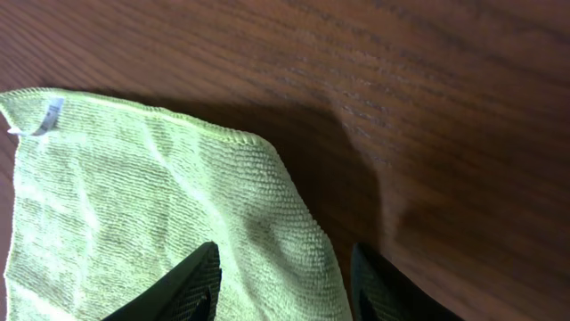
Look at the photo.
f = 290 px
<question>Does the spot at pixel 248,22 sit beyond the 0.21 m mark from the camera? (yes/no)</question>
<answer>no</answer>
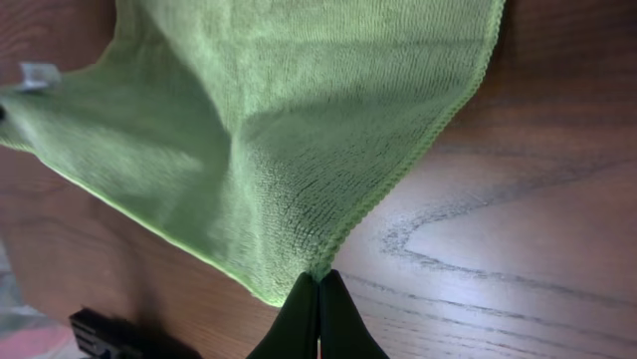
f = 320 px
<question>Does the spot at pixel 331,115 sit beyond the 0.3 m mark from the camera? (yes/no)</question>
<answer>no</answer>
